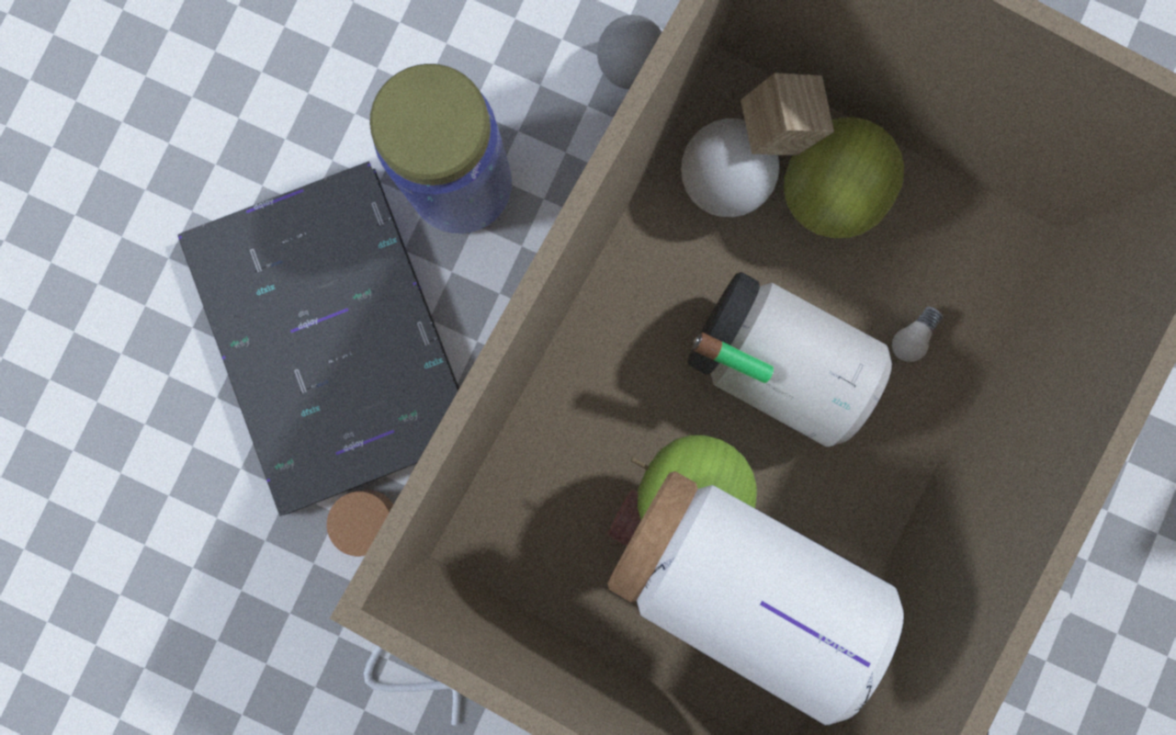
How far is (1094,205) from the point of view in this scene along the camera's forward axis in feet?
1.665

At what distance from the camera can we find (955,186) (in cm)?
55.7

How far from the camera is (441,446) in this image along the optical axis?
37.9cm

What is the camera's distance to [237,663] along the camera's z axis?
21.21 inches

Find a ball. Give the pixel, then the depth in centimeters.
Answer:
(727, 170), 50.3 centimeters

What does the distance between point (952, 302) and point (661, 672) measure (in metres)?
0.285

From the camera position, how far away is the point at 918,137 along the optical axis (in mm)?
539

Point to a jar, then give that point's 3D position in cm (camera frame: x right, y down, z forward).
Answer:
(803, 357), at (11.6, -0.5, 48.3)

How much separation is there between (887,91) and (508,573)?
35.6 centimetres

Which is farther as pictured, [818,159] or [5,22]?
[5,22]

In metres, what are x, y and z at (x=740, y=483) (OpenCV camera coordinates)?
(0.076, 0.058, 0.451)

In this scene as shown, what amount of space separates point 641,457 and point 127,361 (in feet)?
1.053

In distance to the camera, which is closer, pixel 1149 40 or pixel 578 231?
pixel 578 231

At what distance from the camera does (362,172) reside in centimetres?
54.5

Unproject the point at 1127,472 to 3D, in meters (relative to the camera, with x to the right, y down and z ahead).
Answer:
(0.328, 0.064, 0.547)

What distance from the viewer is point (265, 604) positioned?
1.776 feet

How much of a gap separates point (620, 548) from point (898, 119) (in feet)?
0.995

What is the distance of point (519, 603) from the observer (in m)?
0.538

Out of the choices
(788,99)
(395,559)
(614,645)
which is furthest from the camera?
(614,645)
